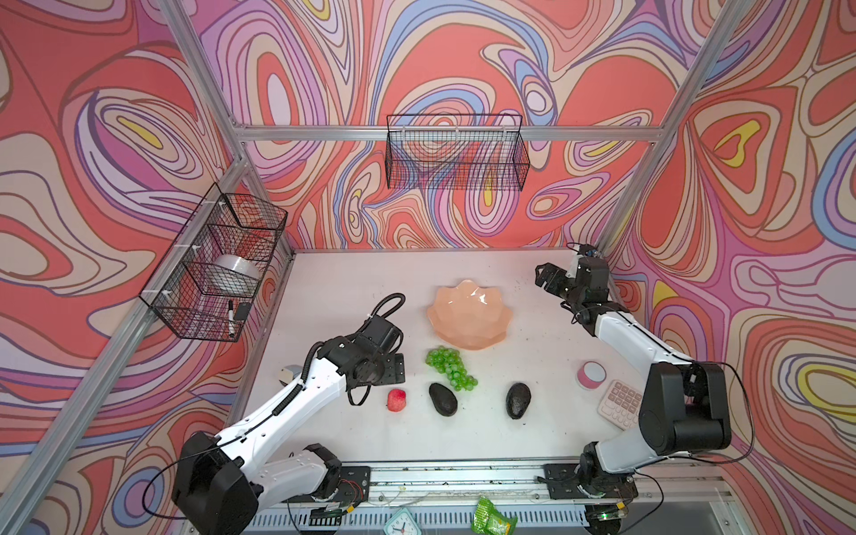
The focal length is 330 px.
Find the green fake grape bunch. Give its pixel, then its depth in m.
(449, 361), 0.900 m
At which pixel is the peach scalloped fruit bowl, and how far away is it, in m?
(471, 317), 1.033 m
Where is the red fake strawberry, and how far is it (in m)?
(395, 402), 0.825 m
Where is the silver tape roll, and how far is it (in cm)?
(236, 273), 71.0 cm
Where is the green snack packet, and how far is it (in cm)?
(487, 520), 70.1 cm
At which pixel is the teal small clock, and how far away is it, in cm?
(403, 522), 68.5 cm
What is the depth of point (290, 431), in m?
0.468
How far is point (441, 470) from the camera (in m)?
0.784
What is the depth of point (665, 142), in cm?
93.0
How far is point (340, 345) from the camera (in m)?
0.563
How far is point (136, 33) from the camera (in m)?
0.626
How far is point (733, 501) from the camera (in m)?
0.738
